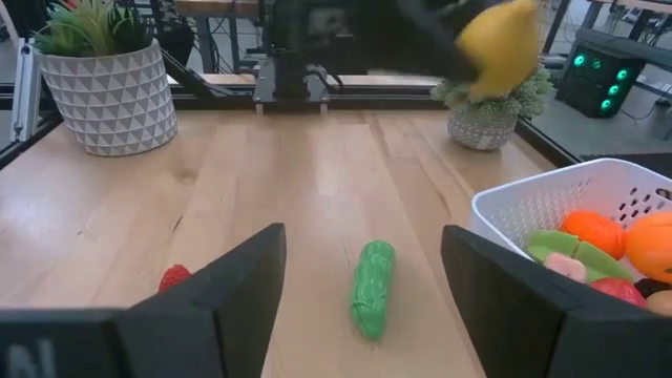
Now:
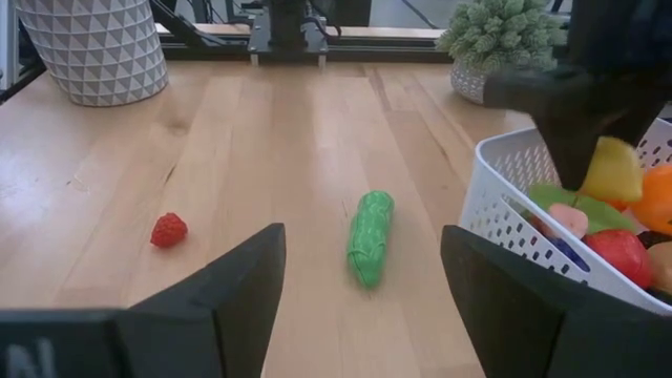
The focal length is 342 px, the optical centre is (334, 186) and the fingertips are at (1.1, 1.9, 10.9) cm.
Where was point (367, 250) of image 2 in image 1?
[370, 302]
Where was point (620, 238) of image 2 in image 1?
[618, 287]
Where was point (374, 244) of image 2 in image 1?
[376, 295]
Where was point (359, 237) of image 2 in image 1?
[362, 289]
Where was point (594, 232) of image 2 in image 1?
[592, 281]
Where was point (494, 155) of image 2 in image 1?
[489, 206]
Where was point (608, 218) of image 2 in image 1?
[605, 267]
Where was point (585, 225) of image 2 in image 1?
[582, 274]
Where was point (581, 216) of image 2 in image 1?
[578, 266]
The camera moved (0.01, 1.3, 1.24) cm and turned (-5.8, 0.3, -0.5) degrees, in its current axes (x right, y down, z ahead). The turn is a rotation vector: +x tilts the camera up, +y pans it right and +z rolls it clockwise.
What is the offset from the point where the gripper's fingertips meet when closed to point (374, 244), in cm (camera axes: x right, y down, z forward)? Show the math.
Same point in image 1: (376, 295)
Lens distortion: small, but the point shifts too little to triangulate reliably
Depth by eye ~ 25.2 cm
Right of the camera = (x - centre x) * depth / focal length = (374 - 334) * 25.2 / 342 = 2.9 cm
Down from the camera = (y - centre y) * depth / focal length = (244 - 186) * 25.2 / 342 = 4.3 cm
From the fingertips = (right, down, depth) - fingertips = (2.9, 4.3, 25.2) - (1.1, 1.9, 10.9) = (1.8, 2.4, 14.3) cm
Between the fingers? no
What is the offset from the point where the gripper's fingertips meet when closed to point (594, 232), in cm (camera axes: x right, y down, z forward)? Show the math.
Same point in image 1: (592, 281)
Lens distortion: small
Corrected for the turn = (592, 281) rotated by (5.8, -0.3, 0.5) degrees = (583, 246)
Shift in y = 246 - 232 = 14 px
Pixels from centre = 246 - 186 = 60 px
Depth = (focal length * move down - pixels from centre * move ahead) / shift = (342 * 1.3 - 60 * 1.24) / 14 = (444.6 - 74.4) / 14 = 370.2 / 14 = 26.4 cm
Right of the camera ~ 20.3 cm
Down from the camera ~ 3.7 cm
From the fingertips = (right, down, depth) - fingertips = (20.3, 3.7, 26.4) - (1.1, 1.9, 10.9) = (19.2, 1.8, 15.5) cm
Between the fingers? no
